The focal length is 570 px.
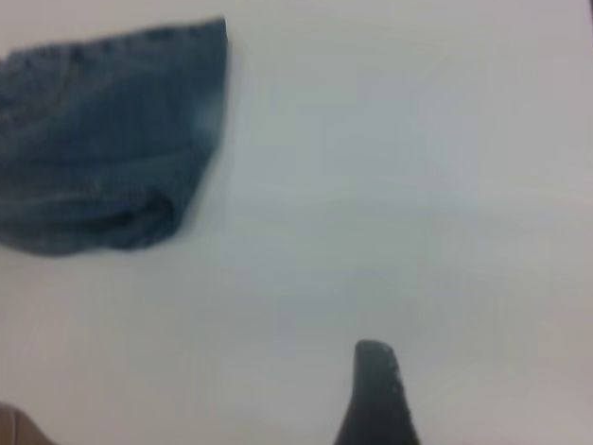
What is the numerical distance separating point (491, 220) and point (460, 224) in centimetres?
2.3

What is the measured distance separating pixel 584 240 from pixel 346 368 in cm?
20.0

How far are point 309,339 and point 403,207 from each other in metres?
0.130

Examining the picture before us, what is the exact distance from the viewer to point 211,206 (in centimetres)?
47.3

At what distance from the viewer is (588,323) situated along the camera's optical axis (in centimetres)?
40.0

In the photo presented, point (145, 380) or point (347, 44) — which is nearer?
point (145, 380)

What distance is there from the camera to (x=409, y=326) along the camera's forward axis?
0.410 metres

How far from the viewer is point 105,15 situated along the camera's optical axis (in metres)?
0.588

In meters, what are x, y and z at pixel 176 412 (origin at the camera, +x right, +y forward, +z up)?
(-0.082, 0.395, -0.130)

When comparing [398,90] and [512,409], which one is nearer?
[512,409]

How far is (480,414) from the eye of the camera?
377 mm

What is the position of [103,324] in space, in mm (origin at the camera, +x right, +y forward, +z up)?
(-144, 431, -77)

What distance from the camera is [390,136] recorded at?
0.488 meters

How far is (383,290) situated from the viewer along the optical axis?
1.392ft

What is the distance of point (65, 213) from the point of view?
1.567 ft

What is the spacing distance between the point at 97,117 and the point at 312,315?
26.6cm

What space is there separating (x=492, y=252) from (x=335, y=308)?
124mm

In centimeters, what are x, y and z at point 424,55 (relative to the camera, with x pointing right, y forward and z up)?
(11.5, 52.6, 15.2)

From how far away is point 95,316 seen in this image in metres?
0.435

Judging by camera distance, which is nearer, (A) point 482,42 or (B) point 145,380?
(B) point 145,380

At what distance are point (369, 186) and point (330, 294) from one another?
3.86 inches
